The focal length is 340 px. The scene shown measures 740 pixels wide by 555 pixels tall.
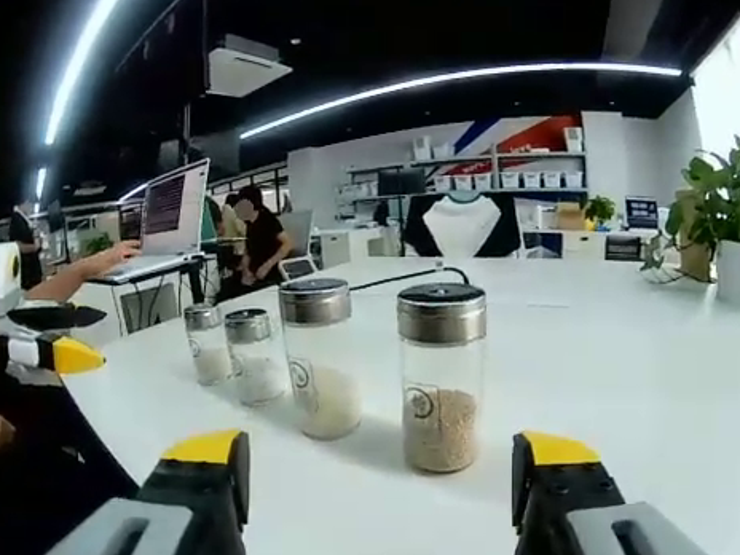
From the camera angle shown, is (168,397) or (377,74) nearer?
(168,397)

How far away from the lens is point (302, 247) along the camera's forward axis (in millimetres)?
2392

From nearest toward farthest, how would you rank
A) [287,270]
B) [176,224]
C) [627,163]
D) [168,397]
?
[168,397] < [176,224] < [287,270] < [627,163]

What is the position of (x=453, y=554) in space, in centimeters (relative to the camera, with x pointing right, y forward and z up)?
(4.3, 12.7, -14.5)

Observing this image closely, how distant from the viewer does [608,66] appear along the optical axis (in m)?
2.33

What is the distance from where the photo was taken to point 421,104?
4.94 m

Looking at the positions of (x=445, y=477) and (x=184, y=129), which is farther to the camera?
(x=184, y=129)

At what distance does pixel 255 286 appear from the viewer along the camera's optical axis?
7.309 ft

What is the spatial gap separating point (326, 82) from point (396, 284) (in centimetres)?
398.8

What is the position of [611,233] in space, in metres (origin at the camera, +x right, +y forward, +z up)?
(2.045, 2.298, 0.388)

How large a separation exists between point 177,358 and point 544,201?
4.93 metres

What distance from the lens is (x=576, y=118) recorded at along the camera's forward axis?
3.99 metres

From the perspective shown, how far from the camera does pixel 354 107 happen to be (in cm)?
502.5

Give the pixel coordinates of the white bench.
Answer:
(672,431)

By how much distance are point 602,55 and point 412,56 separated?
2.33m

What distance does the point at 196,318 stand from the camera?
329 millimetres

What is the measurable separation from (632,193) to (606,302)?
15.345 ft

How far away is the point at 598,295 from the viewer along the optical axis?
566mm
